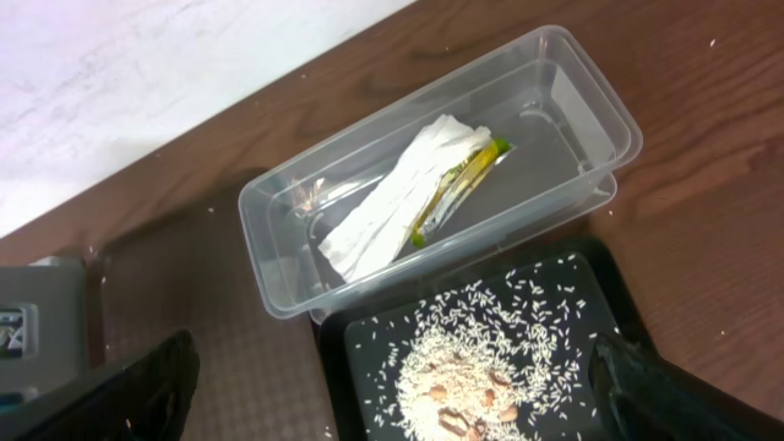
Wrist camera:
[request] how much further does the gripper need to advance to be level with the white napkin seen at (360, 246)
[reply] ~28.7 cm.
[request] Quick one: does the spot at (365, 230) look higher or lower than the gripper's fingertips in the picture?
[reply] Higher.
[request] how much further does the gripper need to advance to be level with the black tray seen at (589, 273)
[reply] ~23.3 cm.
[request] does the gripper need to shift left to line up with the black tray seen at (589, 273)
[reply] No.
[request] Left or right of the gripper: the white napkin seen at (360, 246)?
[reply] Left.
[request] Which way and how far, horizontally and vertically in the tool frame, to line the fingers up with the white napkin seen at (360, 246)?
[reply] 3.0 cm to the left and 12.4 cm down.
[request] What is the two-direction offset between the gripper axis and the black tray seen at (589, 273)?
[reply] 18.0 cm to the right and 12.2 cm down.
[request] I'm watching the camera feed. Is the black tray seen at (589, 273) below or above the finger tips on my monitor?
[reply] Above.
